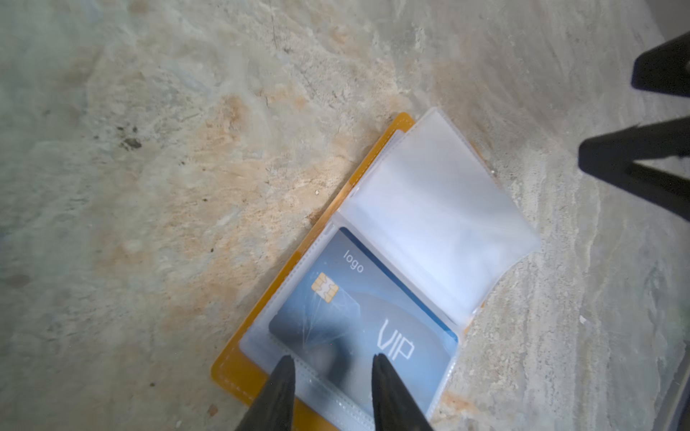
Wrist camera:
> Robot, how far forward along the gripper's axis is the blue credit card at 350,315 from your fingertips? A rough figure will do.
Roughly 2 centimetres ahead of the tips.
